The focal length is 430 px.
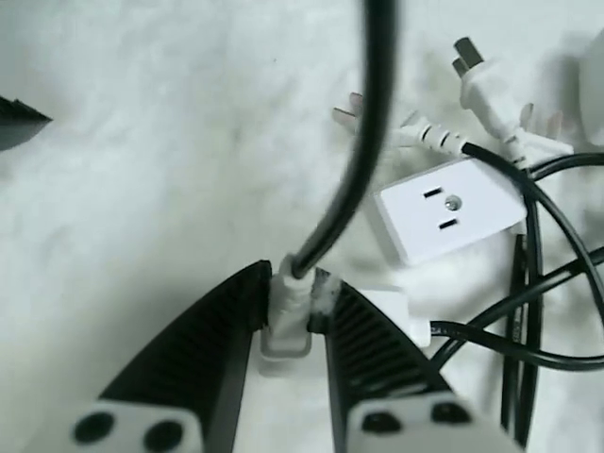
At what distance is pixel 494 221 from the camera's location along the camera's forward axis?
0.145 m

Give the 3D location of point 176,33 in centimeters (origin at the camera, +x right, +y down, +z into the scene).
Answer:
(-5.0, -7.8, 17.9)

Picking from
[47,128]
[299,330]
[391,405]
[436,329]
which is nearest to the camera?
[391,405]

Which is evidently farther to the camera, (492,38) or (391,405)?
(492,38)

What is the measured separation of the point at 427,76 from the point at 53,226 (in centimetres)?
15.1

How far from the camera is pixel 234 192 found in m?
0.158

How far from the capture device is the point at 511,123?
152 mm

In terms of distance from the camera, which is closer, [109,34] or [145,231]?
[145,231]

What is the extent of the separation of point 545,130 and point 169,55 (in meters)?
0.148

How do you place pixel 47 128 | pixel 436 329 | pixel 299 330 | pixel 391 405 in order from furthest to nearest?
pixel 47 128
pixel 436 329
pixel 299 330
pixel 391 405

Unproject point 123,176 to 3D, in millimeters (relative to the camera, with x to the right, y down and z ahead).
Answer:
(-64, -17, 160)

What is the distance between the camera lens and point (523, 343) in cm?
14.3

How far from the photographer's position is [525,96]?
0.165 metres

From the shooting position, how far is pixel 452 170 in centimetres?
14.8

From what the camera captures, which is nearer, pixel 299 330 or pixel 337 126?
pixel 299 330

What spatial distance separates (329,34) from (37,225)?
13.5 cm

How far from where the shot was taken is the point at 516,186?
0.148 m

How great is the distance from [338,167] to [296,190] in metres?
0.018

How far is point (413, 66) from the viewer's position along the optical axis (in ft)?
0.564

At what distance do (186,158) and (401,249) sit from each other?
0.281 ft

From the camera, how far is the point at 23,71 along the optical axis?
0.565 feet

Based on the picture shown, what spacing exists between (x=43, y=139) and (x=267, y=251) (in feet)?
0.314

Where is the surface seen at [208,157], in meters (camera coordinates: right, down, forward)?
(-0.034, -0.024, 0.162)
